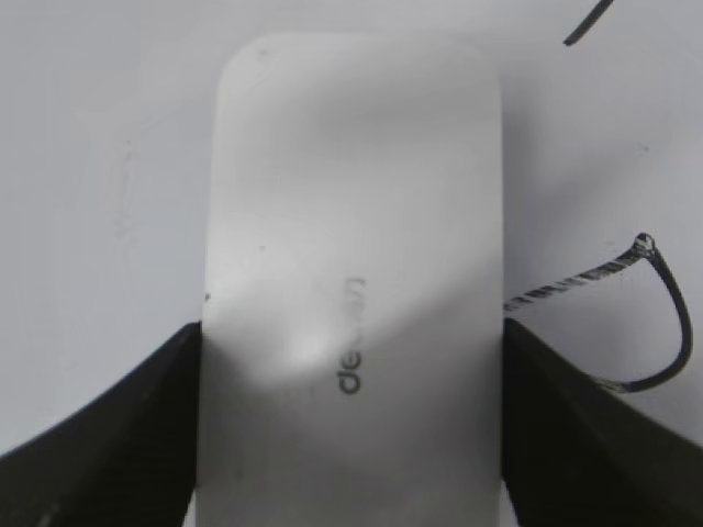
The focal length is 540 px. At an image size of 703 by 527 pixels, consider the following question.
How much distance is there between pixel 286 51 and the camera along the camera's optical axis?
11.5 centimetres

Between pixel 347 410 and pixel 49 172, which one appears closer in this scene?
pixel 347 410

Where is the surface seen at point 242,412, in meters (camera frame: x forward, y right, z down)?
(0.100, -0.021, 0.031)

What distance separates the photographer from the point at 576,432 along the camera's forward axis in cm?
7.8

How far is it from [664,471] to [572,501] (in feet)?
0.056

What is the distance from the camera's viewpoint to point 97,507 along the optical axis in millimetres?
66

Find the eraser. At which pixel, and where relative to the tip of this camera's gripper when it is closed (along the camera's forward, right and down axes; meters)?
(352,276), offset (-0.018, 0.001, -0.019)

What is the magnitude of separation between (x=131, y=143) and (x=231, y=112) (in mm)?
61

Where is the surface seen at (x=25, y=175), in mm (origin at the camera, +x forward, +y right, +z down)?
(157, -95, -20)

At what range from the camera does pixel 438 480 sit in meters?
0.099

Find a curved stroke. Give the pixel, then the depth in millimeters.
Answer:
(687, 332), 157 millimeters

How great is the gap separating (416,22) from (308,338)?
0.110 meters

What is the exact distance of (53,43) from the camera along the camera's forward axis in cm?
16.1

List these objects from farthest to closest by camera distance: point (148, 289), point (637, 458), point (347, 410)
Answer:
point (148, 289), point (347, 410), point (637, 458)

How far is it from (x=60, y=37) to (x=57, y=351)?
0.302ft

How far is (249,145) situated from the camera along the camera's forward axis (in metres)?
0.109

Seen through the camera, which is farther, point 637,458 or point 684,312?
point 684,312

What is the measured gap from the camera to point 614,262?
0.158 m

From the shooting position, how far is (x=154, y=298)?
0.155m
